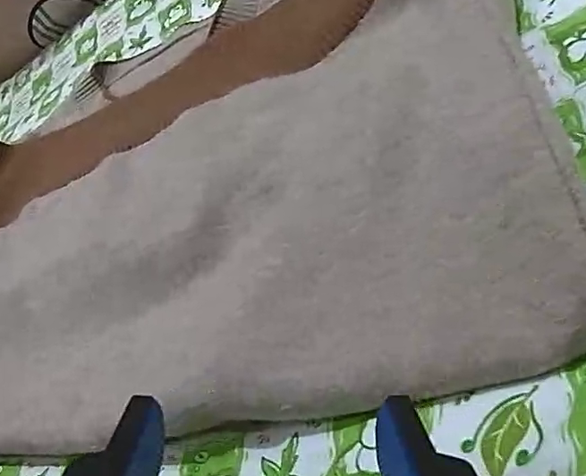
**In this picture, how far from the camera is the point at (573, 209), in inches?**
6.0 in.

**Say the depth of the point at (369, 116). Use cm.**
23.2 cm.

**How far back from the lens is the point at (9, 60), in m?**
0.598 m.

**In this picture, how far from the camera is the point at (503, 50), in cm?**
19.9 cm.

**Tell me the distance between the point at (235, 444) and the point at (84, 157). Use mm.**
249 mm.

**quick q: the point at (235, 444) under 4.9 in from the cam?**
No.

